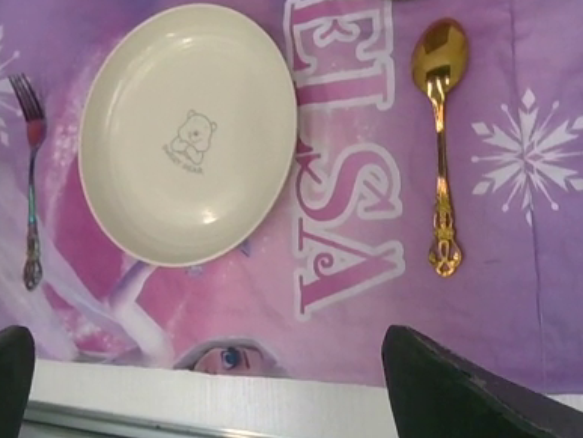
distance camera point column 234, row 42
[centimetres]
~44.7 cm
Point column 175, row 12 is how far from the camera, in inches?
~17.9 in
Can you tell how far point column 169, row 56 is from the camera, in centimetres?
~47.5 cm
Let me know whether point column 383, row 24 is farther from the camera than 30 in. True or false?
false
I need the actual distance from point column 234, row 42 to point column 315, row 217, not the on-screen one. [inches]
~5.8 in
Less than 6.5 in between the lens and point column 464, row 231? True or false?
false
